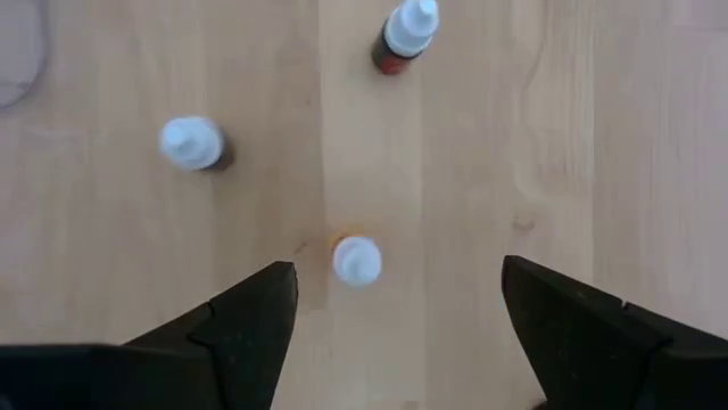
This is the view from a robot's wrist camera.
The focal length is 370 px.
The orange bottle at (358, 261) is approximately 1.9 cm in width.
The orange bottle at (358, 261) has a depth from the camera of 12.9 cm.
